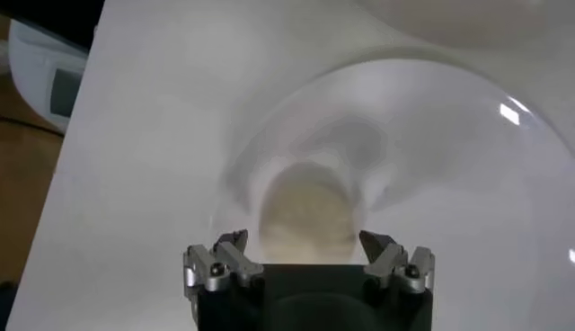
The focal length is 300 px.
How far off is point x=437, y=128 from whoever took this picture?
0.258 m
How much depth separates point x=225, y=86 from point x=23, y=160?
0.750 m
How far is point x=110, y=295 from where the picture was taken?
0.266 m
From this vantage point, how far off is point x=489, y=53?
0.269 m
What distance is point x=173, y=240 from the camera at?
0.267 m
